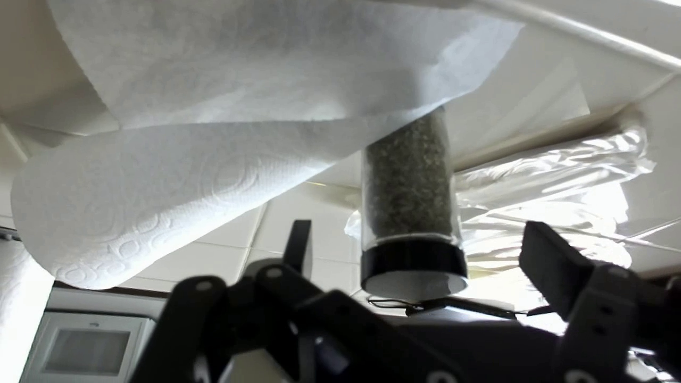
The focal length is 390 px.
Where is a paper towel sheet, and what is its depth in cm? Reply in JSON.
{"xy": [188, 61], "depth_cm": 17.1}
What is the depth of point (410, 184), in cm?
16.1
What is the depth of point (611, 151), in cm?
21.3
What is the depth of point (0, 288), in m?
0.359
